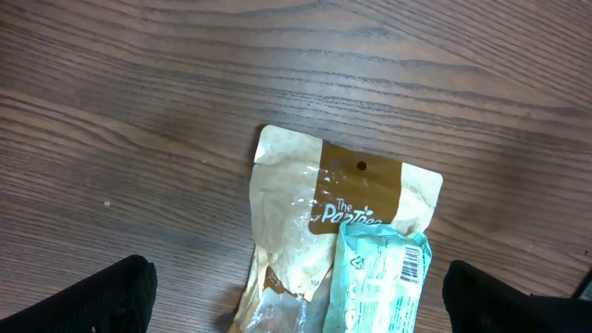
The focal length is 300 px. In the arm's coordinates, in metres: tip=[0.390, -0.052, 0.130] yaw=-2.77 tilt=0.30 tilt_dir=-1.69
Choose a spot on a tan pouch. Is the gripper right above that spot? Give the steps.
Tan pouch: pixel (324, 185)
Going straight down, the gripper lands at: (272, 187)
Offset right in the picture ≈ 0.034 m
Offset up in the picture ≈ 0.002 m
Picture right, in the arm's axes = (cos(yaw), sin(yaw)) = (cos(-2.77), sin(-2.77)) = (-0.932, -0.363)
Picture up, in the arm's axes = (-sin(yaw), cos(yaw)) = (0.363, -0.932)
Move = offset right · picture right + offset up · picture up = 0.034 · (-0.932, -0.363) + 0.002 · (0.363, -0.932) = (-0.031, -0.014) m
New position = tip + move = (0.390, -0.052) + (-0.031, -0.014) = (0.359, -0.066) m
Length of the move = √((-0.031)² + (-0.014)²) = 0.034 m
Lined up (within 0.02 m)? 0.034 ≥ 0.02, so no
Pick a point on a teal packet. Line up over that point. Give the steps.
Teal packet: pixel (383, 259)
Going straight down, the gripper lands at: (272, 187)
Offset right in the picture ≈ 0.072 m
Offset up in the picture ≈ -0.046 m
Picture right, in the arm's axes = (cos(yaw), sin(yaw)) = (cos(-2.77), sin(-2.77)) = (-0.932, -0.363)
Picture up, in the arm's axes = (-sin(yaw), cos(yaw)) = (0.363, -0.932)
Move = offset right · picture right + offset up · picture up = 0.072 · (-0.932, -0.363) + (-0.046) · (0.363, -0.932) = (-0.084, 0.017) m
New position = tip + move = (0.390, -0.052) + (-0.084, 0.017) = (0.306, -0.035) m
Length of the move = √((-0.084)² + 0.017²) = 0.086 m
Lined up before the move (within 0.02 m)? 0.086 ≥ 0.02, so no
